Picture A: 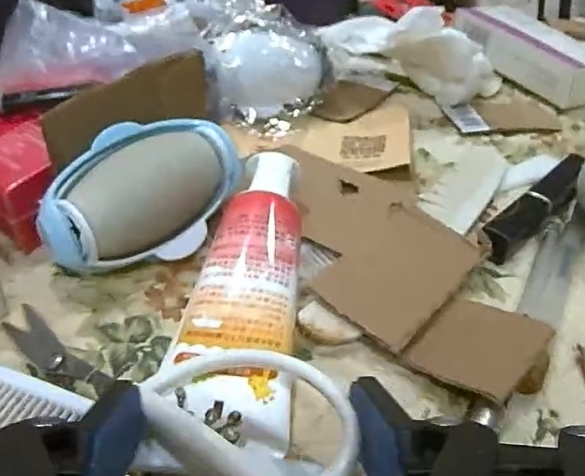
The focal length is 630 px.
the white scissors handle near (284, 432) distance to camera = 0.18 meters.
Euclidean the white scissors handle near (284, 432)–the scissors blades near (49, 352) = 0.08 meters.
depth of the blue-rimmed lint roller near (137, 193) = 0.23 meters.
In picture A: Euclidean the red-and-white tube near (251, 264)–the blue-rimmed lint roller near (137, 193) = 0.05 meters.
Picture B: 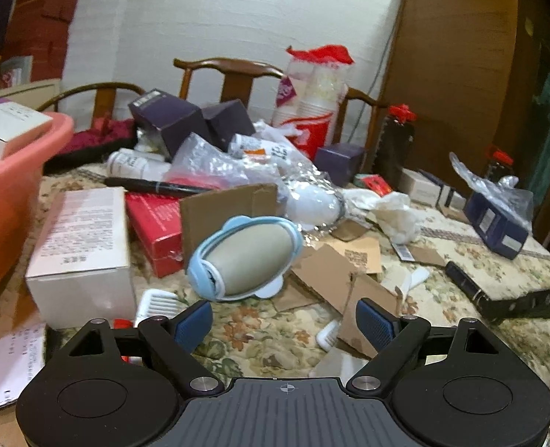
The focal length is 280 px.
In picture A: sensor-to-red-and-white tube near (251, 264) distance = 0.21 meters.
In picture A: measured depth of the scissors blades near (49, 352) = 0.20 meters.
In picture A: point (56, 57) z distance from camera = 0.28 meters.
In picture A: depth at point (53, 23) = 0.29 meters.
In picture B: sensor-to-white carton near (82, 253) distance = 0.13 meters.
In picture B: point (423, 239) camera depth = 0.33 meters.
